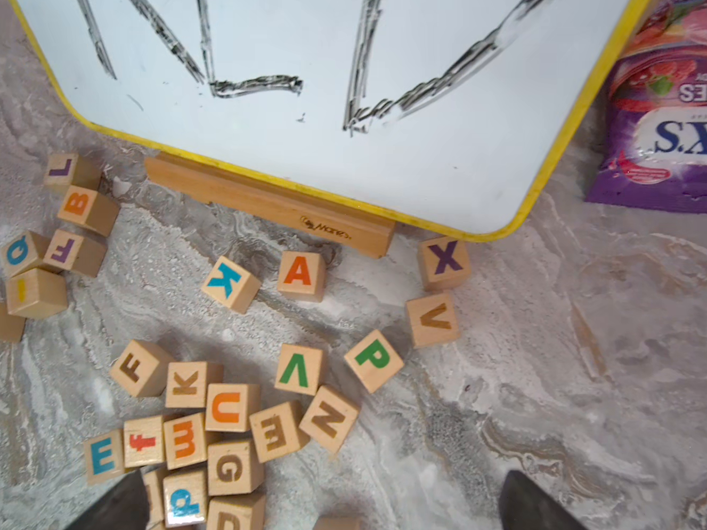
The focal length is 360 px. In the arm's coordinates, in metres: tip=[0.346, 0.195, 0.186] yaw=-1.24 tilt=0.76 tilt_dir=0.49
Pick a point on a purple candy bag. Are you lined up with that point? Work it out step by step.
Purple candy bag: pixel (703, 103)
Where the gripper would land, going straight down: (354, 437)
Error right in the image ≈ 0.236 m
Error up in the image ≈ 0.202 m
Image right, in the arm's axes = (cos(yaw), sin(yaw)) = (cos(-1.24), sin(-1.24)) = (0.325, -0.946)
Image up, in the arm's axes = (-sin(yaw), cos(yaw)) = (0.946, 0.325)
Move = error right × image right + error up × image up = 0.236 × (0.325, -0.946) + 0.202 × (0.946, 0.325) = (0.268, -0.158) m
Target = tip + move = (0.346, 0.195) + (0.268, -0.158) = (0.614, 0.037) m
Length of the move = √(0.268² + (-0.158)²) = 0.311 m
Lined up (within 0.02 m)? 0.311 ≥ 0.02, so no
